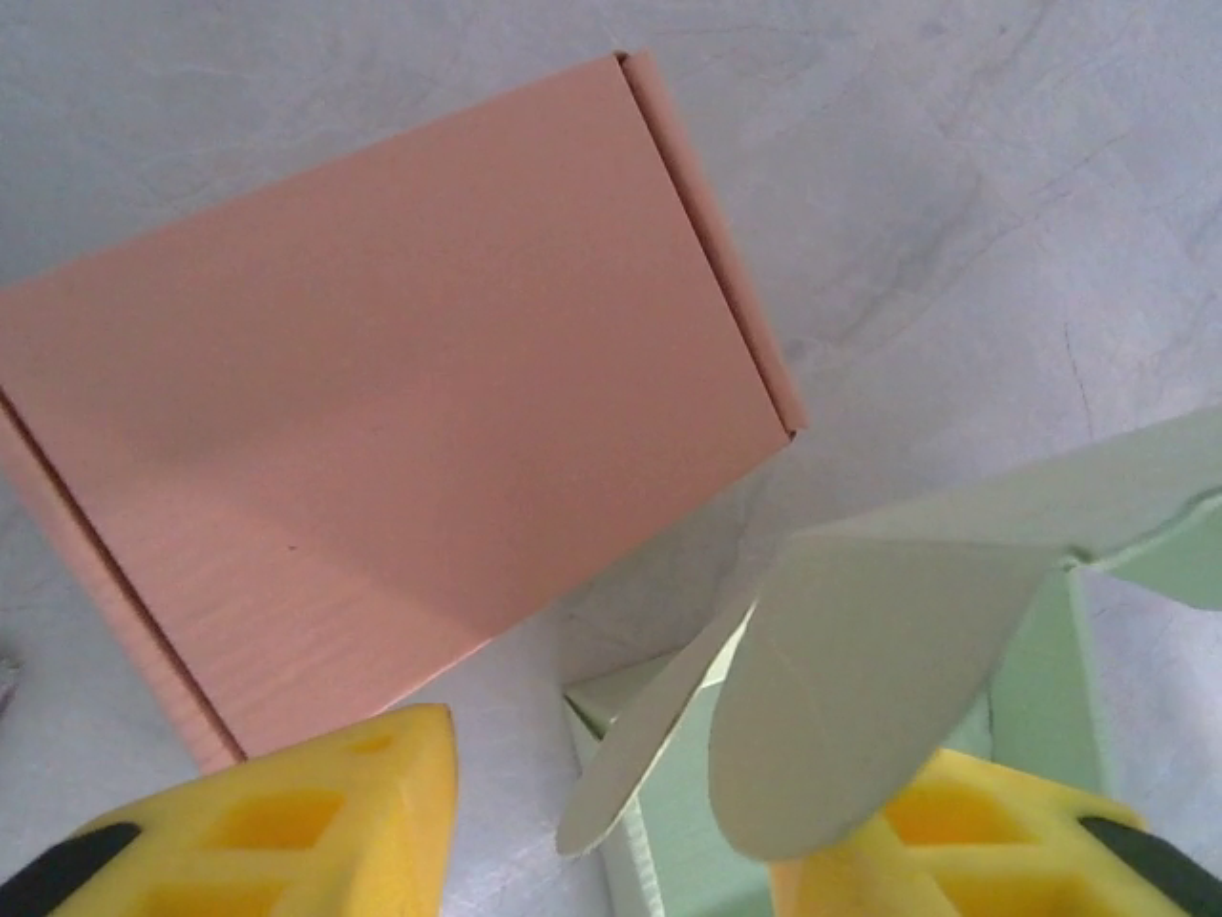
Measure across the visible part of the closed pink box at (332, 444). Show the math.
True size: about 15.3 cm
Edges: (59, 552), (747, 282)
Size in pixels = sqrt((747 - 59)^2 + (552 - 282)^2) = 739 px
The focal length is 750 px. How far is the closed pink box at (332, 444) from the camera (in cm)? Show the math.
Distance from the camera = focal length * true size / size in pixels = 750 * 15.3 / 739 = 15.5 cm
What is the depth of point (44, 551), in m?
0.166
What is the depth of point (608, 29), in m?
0.213
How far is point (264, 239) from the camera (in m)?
0.143
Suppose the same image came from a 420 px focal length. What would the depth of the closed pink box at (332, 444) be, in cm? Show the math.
Distance from the camera = focal length * true size / size in pixels = 420 * 15.3 / 739 = 8.7 cm
